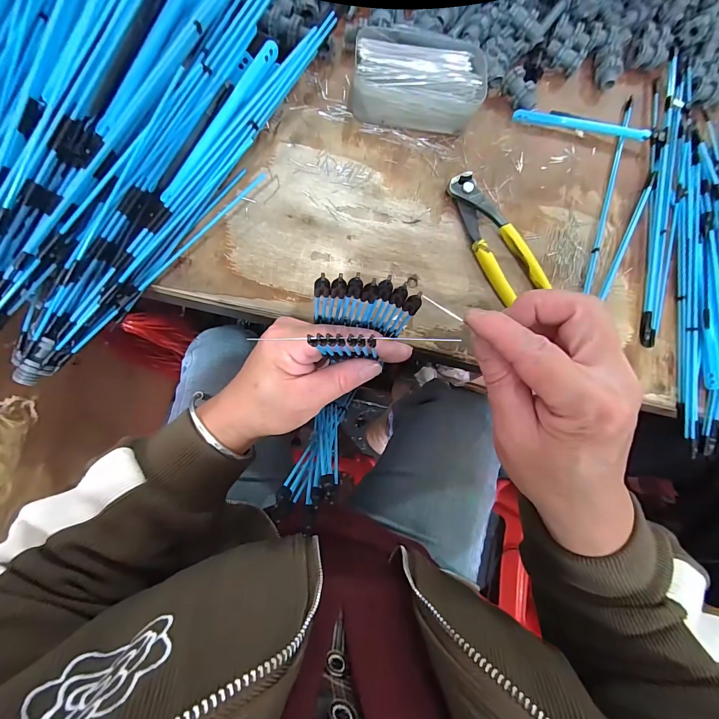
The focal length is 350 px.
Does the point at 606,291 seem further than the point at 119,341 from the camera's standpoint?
No

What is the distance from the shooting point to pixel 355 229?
322mm

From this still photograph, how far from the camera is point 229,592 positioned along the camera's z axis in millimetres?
179

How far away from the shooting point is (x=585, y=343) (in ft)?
0.539

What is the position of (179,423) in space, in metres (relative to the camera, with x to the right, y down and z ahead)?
(-0.129, 0.046, 0.252)

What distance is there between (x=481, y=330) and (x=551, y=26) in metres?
0.419

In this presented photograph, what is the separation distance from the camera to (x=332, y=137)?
331 millimetres

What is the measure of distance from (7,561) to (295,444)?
884mm

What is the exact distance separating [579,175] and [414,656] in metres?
0.441

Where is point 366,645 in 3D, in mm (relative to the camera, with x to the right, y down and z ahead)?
(3, 138, 168)

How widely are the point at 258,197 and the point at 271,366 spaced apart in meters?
0.179

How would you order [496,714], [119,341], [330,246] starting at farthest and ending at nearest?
[119,341] → [330,246] → [496,714]

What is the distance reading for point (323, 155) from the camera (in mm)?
328

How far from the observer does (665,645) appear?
20.0 centimetres

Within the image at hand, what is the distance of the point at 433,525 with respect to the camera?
0.402 metres

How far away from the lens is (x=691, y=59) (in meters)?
0.401

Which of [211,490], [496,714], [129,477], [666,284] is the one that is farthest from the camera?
[666,284]

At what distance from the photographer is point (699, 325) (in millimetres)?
340

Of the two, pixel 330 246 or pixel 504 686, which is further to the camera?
pixel 330 246

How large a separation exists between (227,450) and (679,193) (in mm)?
497

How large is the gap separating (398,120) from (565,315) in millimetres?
275

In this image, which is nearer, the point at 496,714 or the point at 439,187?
the point at 496,714

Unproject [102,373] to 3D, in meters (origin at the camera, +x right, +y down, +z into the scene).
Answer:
(-0.389, 0.021, 0.531)
